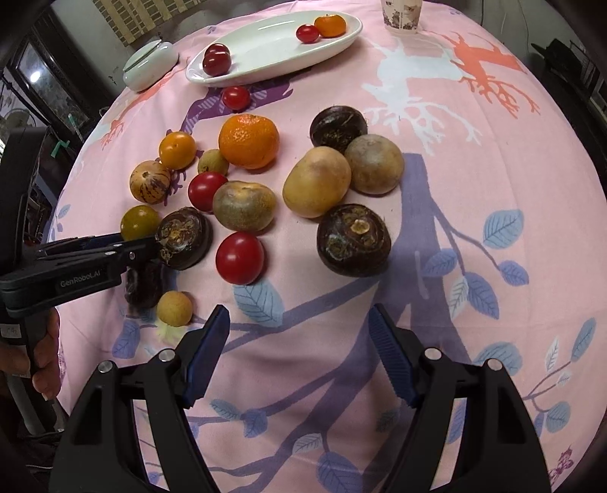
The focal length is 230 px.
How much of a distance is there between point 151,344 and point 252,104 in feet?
0.814

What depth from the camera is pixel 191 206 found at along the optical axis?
0.547ft

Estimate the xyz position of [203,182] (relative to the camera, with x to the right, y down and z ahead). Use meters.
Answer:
(-0.071, -0.048, 0.156)

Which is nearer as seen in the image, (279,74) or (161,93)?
(279,74)

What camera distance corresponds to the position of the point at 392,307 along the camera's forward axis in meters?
0.125

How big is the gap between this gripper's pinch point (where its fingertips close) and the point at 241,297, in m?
0.045

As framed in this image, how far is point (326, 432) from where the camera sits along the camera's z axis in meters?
0.107

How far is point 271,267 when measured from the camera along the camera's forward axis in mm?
150

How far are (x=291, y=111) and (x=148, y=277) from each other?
0.190 m

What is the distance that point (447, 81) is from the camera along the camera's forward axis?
161mm

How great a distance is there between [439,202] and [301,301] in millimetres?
113

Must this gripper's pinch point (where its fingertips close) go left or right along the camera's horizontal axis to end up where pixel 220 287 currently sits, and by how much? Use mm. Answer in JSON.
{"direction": "left", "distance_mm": 56}

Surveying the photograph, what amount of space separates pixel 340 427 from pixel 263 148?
190 millimetres

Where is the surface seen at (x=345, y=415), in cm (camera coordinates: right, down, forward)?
(2.6, 9.8, 10.9)

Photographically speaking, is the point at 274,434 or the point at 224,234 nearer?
the point at 274,434

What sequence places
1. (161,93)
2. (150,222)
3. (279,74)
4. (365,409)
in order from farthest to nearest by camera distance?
(161,93) → (279,74) → (150,222) → (365,409)

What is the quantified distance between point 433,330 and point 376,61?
27.7 cm

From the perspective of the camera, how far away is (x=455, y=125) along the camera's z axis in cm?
14.7

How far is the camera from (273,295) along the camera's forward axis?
144 mm

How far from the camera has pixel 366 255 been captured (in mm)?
118

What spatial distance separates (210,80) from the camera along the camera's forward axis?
19.6 cm

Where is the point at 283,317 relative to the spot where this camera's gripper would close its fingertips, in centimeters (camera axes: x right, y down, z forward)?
(-1.1, 0.6, 0.9)

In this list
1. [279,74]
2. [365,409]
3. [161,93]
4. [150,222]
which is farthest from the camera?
[161,93]

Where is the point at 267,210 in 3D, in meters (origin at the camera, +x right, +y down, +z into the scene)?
(-0.020, -0.023, 0.140)

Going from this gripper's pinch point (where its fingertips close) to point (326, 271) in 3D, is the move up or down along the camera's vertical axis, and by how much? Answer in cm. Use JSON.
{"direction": "up", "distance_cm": 2.2}

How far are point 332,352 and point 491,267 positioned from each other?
116 mm

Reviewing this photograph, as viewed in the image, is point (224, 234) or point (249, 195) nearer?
point (249, 195)
